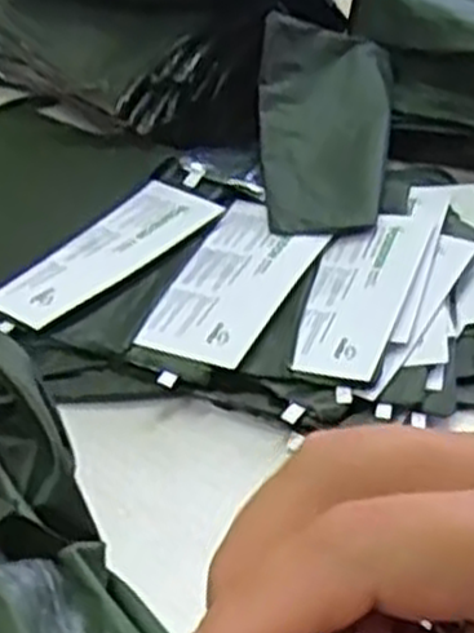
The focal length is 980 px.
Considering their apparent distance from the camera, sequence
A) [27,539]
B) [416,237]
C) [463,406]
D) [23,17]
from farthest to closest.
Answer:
[23,17]
[416,237]
[463,406]
[27,539]

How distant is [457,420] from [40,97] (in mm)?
557

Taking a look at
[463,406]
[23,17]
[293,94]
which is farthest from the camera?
[23,17]

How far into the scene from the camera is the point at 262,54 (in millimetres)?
940

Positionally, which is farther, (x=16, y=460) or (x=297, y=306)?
(x=297, y=306)

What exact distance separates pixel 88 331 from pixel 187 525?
0.18m

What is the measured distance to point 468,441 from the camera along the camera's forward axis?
18.5cm

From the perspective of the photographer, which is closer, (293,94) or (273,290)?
(273,290)

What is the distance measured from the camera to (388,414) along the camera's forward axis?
704mm

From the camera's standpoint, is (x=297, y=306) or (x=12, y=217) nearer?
(x=297, y=306)

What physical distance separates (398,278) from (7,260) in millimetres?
319

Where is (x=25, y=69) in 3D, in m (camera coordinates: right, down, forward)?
(-0.210, -0.245, 1.019)

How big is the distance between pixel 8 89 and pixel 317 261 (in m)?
0.42

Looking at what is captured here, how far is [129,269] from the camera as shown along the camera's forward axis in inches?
31.20

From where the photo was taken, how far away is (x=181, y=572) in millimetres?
608

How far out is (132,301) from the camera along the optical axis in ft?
2.51

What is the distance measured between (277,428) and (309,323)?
0.10 meters

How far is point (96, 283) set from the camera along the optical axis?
2.533ft

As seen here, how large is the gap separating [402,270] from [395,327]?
3.16 inches

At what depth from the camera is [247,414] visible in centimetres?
70.3

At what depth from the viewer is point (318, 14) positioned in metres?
1.01

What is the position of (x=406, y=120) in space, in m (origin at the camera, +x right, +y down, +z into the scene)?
(0.171, -0.196, 0.997)

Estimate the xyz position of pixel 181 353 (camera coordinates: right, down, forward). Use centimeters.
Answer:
(-4.0, 2.7, 71.4)
